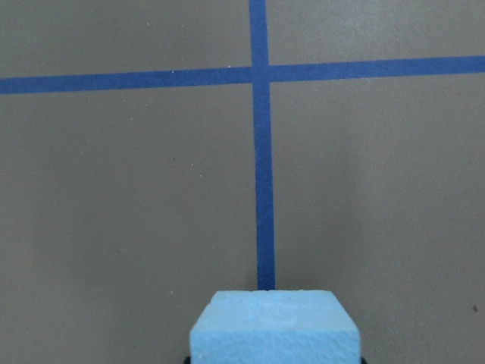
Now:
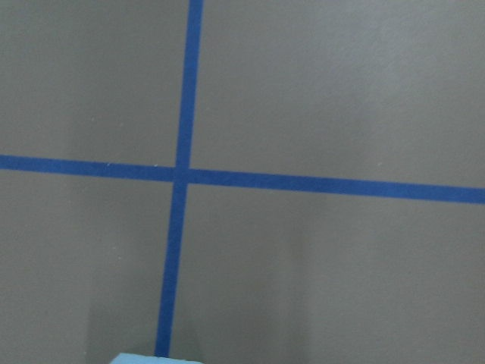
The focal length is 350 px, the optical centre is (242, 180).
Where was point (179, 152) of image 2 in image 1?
[255, 48]
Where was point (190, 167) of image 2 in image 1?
[270, 64]
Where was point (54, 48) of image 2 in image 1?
out of view
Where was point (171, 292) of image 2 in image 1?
[267, 207]
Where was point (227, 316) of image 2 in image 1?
[336, 225]
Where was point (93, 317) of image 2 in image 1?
[178, 250]
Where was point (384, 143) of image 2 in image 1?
out of view
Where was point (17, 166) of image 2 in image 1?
[63, 88]
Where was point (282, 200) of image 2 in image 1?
[380, 87]
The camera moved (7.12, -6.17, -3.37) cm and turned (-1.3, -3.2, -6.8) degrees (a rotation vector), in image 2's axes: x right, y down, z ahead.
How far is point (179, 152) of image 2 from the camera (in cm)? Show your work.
Match in image 1: (255, 48)
Lens distortion: small
Without the rotation = (255, 48) rotated by (1.3, 3.2, 6.8) degrees = (291, 42)
Parallax in x = 291 - 179 = 112 px
Pixels from centre = 291 - 242 = 49 px
Depth = (focal length × move right - pixels from centre × move ahead) / parallax = (350 × 7.12 - 49 × (-3.37)) / 112 = (2492 - (-165.13)) / 112 = 2657.13 / 112 = 23.7 cm
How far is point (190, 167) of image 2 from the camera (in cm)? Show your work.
Match in image 1: (270, 64)
Lens distortion: small
Without the rotation = (270, 64) rotated by (1.3, 3.2, 6.8) degrees = (304, 60)
Parallax in x = 304 - 190 = 114 px
Pixels from centre = 304 - 242 = 62 px
Depth = (focal length × move right - pixels from centre × move ahead) / parallax = (350 × 7.12 - 62 × (-3.37)) / 114 = (2492 - (-208.94)) / 114 = 2700.94 / 114 = 23.7 cm
